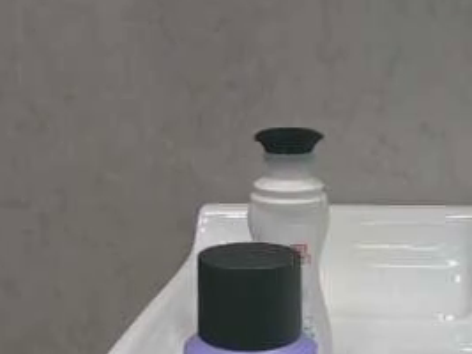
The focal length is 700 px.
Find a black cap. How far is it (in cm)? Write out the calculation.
Position in the image: (250, 289)
Edges: (198, 297), (299, 297)
Size in pixels = 299 - 198 = 101 px
Actual size ≈ 3.1 cm
Distance = focal length × actual size / size in pixels = 700 × 3.1 / 101 = 21.5 cm
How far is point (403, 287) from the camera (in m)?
0.521
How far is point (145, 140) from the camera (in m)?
0.579
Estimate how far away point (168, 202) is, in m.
0.591
